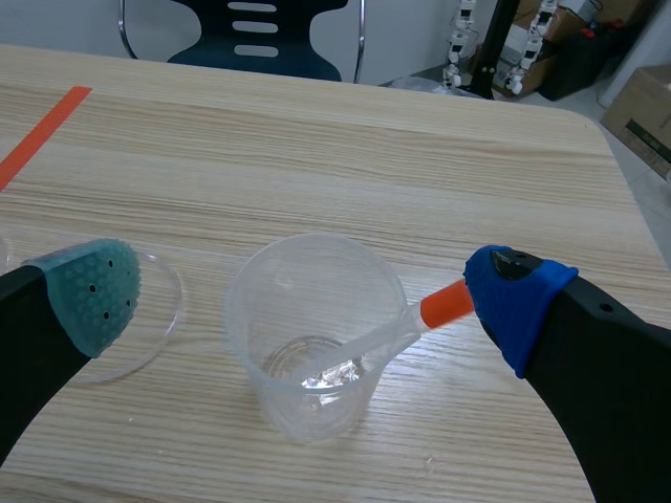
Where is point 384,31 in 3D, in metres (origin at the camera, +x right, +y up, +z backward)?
(0.147, 0.762, -1.427)

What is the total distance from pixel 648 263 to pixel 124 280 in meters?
0.365

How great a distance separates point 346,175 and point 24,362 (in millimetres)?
296

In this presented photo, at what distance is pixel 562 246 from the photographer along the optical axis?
0.322 metres

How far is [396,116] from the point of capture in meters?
0.411

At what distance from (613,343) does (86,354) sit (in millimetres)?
109

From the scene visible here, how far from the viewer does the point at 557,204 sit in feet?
1.150

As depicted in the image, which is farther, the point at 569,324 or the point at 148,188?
the point at 148,188

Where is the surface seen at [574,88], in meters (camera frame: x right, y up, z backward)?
(1.020, 0.708, -1.783)

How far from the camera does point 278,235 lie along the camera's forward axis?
1.016ft

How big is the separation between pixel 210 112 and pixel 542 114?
1.123 ft

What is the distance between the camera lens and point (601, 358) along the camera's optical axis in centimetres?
7.3

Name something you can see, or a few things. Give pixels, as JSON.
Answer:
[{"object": "dropper", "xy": [445, 303]}, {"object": "clear plastic beaker", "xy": [315, 347]}]

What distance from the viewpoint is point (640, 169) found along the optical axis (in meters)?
1.504

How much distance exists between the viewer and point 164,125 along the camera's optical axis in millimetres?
378

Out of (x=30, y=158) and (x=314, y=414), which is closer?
(x=314, y=414)

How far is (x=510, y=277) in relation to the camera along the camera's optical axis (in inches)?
3.81

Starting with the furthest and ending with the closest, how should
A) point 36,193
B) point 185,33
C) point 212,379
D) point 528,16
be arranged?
point 528,16, point 185,33, point 36,193, point 212,379
